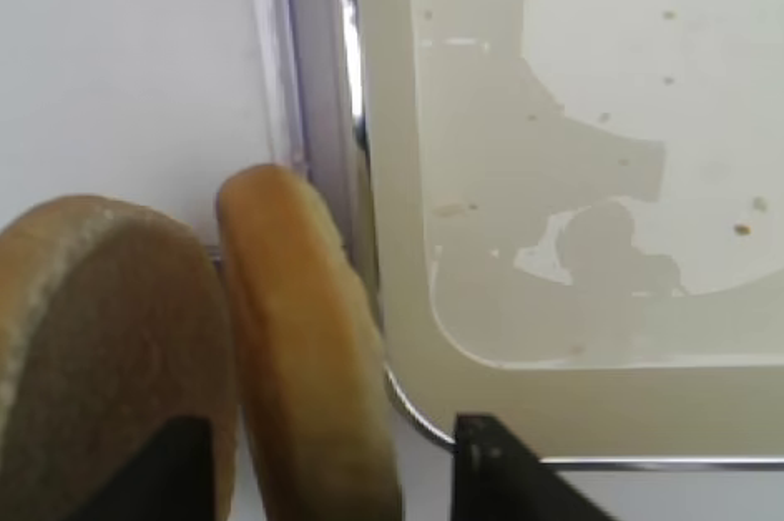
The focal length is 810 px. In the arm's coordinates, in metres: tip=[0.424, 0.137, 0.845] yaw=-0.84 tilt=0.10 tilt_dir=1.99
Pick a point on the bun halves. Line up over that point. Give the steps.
Bun halves: at (309, 425)
Where the gripper would land: (334, 473)
Error right in the picture ≈ -0.003 m
Error up in the picture ≈ 0.013 m
Picture right, in the arm's axes = (cos(yaw), sin(yaw)) = (cos(-0.84), sin(-0.84)) = (0.667, -0.745)
Picture up, in the arm's axes = (-sin(yaw), cos(yaw)) = (0.745, 0.667)
Move = error right · picture right + error up · picture up = -0.003 · (0.667, -0.745) + 0.013 · (0.745, 0.667) = (0.008, 0.011) m
Goal = tip + move = (0.424, 0.137) + (0.008, 0.011) = (0.432, 0.148) m
Length of the move = √(0.008² + 0.011²) = 0.014 m
Lined up to begin with (within 0.02 m)? 0.014 < 0.02, so yes
